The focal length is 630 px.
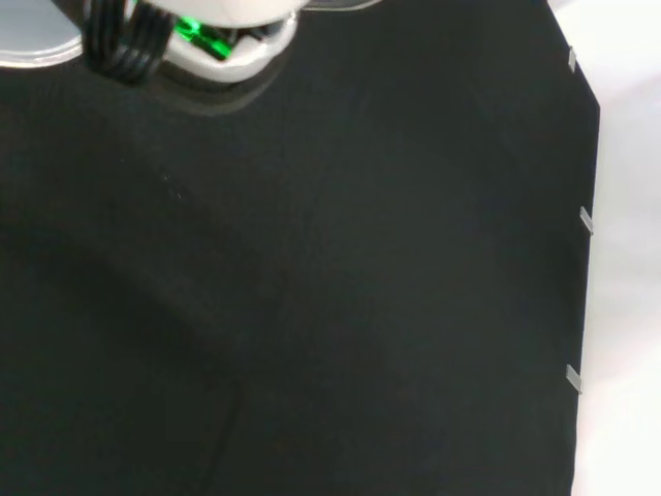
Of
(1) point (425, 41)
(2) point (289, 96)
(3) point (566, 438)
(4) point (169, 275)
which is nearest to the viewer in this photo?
(4) point (169, 275)

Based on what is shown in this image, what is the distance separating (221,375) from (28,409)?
114 mm

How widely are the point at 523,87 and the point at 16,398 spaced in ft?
2.335

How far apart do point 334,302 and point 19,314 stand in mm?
228

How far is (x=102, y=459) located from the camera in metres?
0.321

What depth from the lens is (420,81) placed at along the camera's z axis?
2.047 ft

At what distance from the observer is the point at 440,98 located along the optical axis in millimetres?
647

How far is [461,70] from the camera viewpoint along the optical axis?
0.692 meters

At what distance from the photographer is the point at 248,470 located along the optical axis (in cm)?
38.8

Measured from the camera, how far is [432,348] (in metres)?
0.563

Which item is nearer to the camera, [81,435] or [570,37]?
[81,435]

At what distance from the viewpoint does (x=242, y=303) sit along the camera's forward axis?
40.5 centimetres

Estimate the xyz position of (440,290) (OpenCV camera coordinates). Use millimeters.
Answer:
(100, 39, 590)

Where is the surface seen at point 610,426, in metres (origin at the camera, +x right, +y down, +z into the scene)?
(0.329, 0.210, 0.755)

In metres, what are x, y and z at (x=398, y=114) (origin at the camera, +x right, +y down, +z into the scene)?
(0.060, -0.124, 0.582)

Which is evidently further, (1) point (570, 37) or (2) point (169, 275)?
(1) point (570, 37)

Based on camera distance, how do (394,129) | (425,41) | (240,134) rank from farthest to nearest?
(425,41) → (394,129) → (240,134)

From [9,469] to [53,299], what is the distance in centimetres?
8.0

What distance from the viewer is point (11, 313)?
29.9cm

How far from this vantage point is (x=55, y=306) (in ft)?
1.032

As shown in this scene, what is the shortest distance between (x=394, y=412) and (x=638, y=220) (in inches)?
21.99

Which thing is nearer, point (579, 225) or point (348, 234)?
point (348, 234)

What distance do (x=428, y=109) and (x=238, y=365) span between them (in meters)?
0.349
